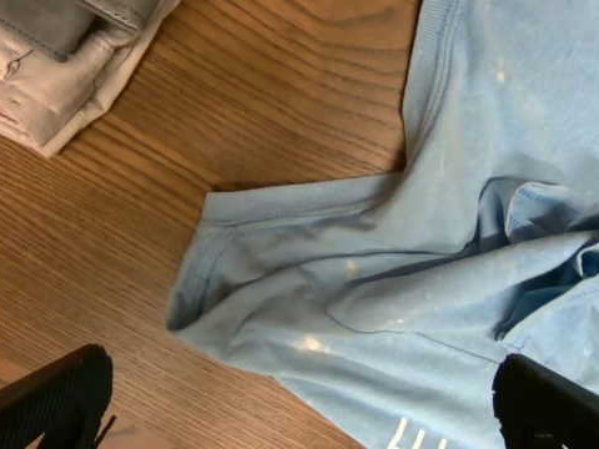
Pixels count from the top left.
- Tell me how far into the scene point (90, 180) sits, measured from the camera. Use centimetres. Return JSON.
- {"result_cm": 22.4}
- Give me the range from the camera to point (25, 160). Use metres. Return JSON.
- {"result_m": 0.222}
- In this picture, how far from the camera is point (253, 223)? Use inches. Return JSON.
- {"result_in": 8.8}
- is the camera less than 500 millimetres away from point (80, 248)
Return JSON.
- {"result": true}
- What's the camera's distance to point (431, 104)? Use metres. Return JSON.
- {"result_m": 0.213}
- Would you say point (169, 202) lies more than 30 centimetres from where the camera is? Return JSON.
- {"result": false}
